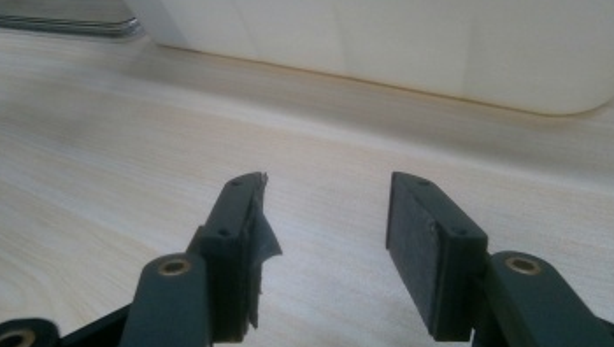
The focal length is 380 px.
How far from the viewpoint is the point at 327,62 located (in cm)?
20.1

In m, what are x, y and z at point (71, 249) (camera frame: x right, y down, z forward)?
(-0.119, 0.039, 0.186)

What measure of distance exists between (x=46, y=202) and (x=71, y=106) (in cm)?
8.1

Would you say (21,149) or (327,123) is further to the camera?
(21,149)

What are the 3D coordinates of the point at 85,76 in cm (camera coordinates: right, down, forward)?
(-16.3, -7.1, 27.2)

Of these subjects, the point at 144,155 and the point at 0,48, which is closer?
the point at 144,155

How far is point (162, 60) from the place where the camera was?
0.261 metres

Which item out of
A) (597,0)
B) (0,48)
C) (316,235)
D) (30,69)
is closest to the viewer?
(597,0)

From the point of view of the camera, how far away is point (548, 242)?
13.7cm

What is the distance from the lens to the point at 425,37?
158 millimetres

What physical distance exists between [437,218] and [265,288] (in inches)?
3.72

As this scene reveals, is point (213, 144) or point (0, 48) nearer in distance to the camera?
point (213, 144)

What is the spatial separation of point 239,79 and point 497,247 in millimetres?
164

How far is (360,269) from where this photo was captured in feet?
0.488

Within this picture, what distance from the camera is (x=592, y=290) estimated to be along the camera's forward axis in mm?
126

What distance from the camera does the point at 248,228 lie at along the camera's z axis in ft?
0.257

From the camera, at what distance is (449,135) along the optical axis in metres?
0.172

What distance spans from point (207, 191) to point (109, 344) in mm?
129

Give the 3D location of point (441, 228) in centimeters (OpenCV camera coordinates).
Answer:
(2.6, 1.1, 7.4)

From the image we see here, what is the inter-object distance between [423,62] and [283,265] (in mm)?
107

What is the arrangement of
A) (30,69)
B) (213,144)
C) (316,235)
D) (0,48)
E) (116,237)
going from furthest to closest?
1. (0,48)
2. (30,69)
3. (213,144)
4. (116,237)
5. (316,235)

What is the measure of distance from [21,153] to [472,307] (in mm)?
276

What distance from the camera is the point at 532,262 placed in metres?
0.070
